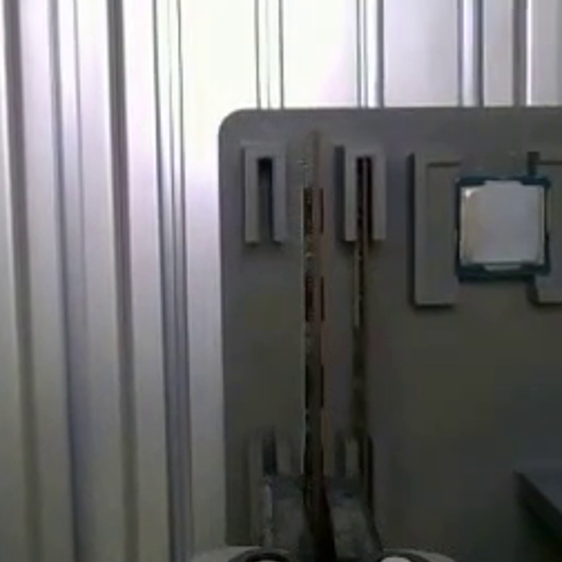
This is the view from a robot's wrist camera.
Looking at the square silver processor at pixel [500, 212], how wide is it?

approx. 32 mm

